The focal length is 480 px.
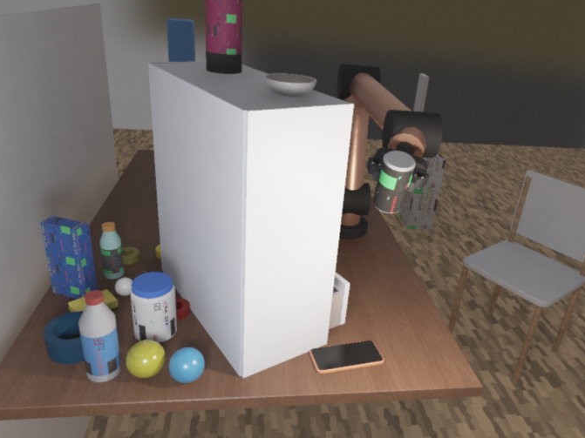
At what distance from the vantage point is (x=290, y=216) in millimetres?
871

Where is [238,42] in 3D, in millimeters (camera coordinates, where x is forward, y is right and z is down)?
(1018, -112, -370)

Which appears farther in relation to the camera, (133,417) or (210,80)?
(133,417)

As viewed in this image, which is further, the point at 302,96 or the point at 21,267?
the point at 21,267

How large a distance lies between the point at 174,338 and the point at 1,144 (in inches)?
24.53

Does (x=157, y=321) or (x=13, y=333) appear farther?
(x=13, y=333)

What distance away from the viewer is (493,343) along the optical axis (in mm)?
2418

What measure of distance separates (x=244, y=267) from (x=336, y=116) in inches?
12.30

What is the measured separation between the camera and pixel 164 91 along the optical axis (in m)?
1.034

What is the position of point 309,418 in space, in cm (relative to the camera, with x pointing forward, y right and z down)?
(194.6, 7.1, 80.5)

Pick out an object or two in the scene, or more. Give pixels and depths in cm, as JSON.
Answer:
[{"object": "jar", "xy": [153, 306], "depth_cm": 100.5}, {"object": "bottle", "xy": [111, 252], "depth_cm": 123.4}, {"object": "bowl", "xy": [289, 87], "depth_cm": 83.6}]

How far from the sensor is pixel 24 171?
4.308 ft

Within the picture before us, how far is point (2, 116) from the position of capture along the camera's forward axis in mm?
1188

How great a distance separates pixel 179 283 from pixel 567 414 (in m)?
1.806

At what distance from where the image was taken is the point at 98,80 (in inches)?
76.42

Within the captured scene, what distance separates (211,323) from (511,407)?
5.246ft

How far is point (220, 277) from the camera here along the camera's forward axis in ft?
3.162

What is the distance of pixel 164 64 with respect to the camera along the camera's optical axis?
1.075m
